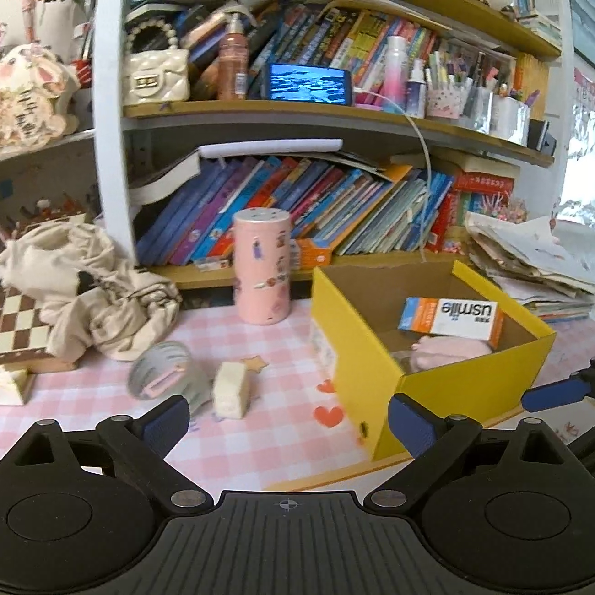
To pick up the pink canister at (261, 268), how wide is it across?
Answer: 8.4 cm
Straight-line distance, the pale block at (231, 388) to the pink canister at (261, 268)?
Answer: 19.4 cm
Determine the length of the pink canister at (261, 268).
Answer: 17.9 cm
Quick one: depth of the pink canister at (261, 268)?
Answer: 48.0 cm
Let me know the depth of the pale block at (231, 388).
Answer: 35.2 cm
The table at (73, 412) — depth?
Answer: 34.8 cm
